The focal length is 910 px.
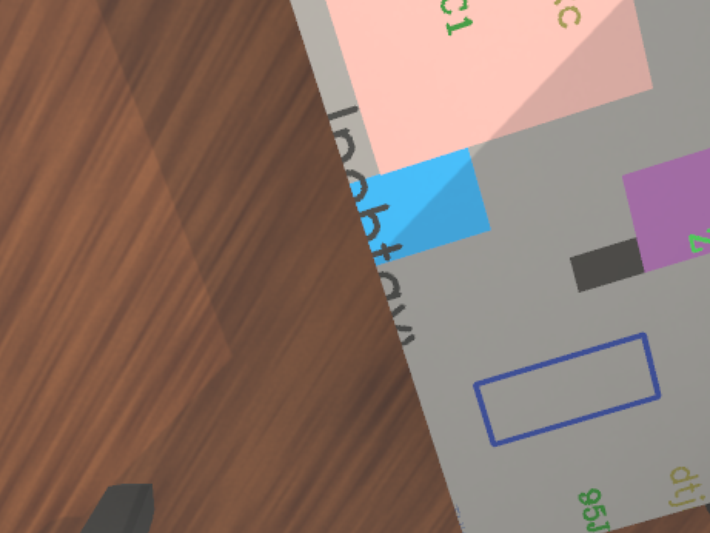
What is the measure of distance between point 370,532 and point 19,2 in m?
0.086

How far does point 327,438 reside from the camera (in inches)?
5.09

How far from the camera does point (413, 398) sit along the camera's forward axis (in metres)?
0.128

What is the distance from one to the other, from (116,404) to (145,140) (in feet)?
0.122

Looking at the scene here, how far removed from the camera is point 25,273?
12.3cm

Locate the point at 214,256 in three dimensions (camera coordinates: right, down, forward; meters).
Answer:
(-0.019, -0.001, 0.122)

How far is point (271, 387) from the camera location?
0.127m

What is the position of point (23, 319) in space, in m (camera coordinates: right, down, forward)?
(-0.045, 0.007, 0.125)

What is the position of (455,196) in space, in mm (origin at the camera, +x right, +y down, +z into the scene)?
(11, -7, 97)

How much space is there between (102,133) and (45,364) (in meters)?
0.033

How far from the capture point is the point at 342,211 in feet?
0.397

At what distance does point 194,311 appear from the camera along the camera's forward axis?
0.124m

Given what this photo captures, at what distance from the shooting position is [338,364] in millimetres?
126

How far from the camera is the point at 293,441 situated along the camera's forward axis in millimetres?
129

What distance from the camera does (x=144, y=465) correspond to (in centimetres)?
13.0
